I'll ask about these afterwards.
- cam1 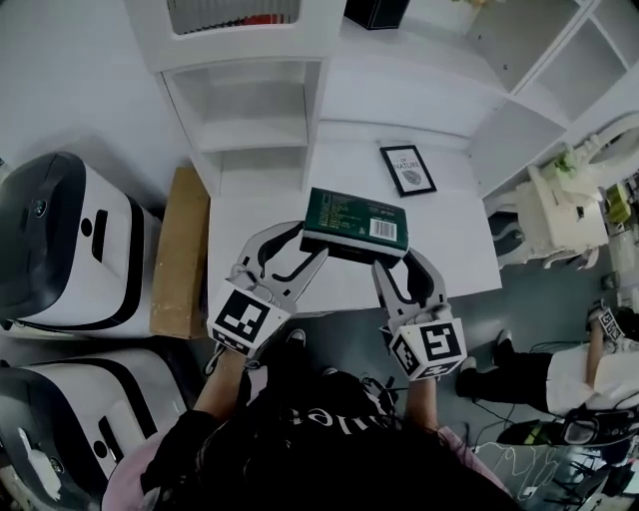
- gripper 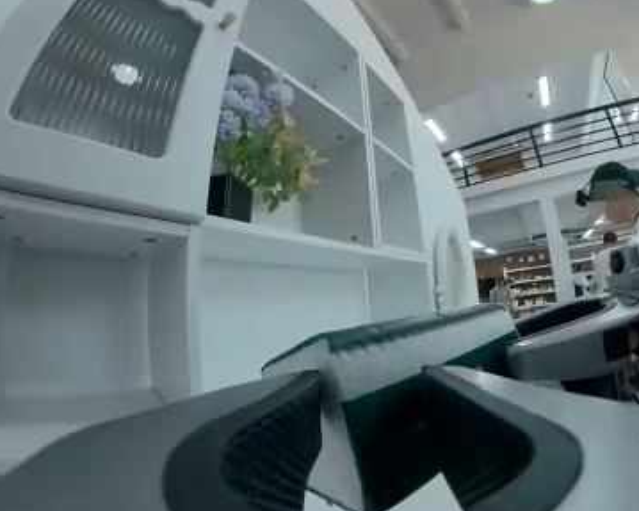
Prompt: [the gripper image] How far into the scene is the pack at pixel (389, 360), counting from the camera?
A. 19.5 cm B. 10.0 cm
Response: B

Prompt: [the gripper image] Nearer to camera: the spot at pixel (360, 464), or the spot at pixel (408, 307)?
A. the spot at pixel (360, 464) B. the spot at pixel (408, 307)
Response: A

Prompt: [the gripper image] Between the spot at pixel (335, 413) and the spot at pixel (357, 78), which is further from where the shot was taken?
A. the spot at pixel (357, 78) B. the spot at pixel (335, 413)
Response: A

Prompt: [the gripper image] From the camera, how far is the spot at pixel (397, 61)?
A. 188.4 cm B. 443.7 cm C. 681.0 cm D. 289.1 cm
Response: B

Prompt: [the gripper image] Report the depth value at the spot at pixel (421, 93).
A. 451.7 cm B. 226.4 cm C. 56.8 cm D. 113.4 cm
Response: A

